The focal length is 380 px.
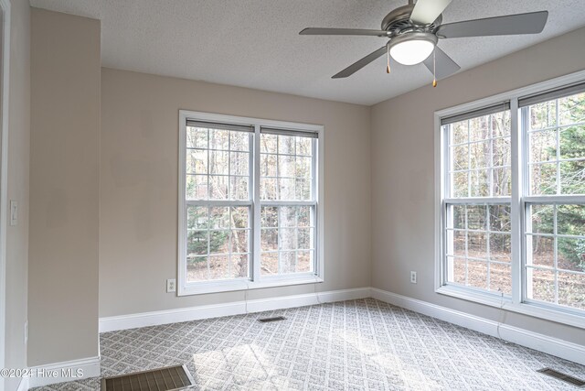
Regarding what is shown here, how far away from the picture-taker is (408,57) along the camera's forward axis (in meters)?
2.30

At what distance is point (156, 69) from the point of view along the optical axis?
3.81 meters

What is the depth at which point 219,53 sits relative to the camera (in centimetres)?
343

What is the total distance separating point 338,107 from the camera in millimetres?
5023

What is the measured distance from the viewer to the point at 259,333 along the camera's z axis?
362 centimetres

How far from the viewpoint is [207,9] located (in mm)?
2684

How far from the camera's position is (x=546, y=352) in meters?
3.12

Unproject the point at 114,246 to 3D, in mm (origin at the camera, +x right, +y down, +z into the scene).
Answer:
(-1720, 495, 3725)

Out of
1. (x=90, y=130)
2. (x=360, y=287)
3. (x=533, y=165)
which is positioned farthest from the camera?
(x=360, y=287)

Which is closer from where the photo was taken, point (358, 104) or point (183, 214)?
point (183, 214)

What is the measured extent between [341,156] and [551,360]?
9.97 ft

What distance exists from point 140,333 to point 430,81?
3915 millimetres

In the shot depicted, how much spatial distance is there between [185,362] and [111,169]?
1.94 meters

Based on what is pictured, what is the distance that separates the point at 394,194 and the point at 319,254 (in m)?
1.19

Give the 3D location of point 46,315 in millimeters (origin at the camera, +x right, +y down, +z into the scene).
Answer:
(-1692, 823, 2645)

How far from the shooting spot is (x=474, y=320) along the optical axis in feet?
12.2

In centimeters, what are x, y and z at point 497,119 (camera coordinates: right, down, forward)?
(196, -72, 367)

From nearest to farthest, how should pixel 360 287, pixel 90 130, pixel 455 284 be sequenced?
pixel 90 130, pixel 455 284, pixel 360 287

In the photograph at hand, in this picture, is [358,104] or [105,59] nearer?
[105,59]

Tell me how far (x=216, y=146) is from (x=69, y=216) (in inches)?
73.8

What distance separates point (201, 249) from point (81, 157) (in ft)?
5.76

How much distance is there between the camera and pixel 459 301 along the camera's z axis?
389cm
